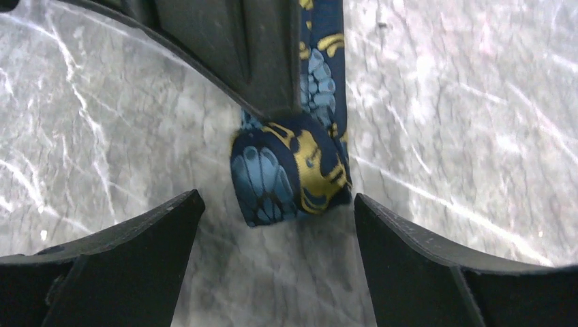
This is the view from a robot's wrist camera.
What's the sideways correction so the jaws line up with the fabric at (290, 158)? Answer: Around 0.007 m to the right.
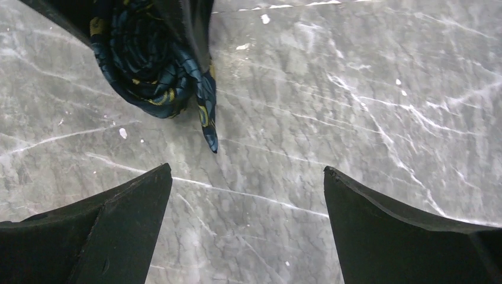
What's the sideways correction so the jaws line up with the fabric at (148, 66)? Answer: Around 0.059 m to the left.
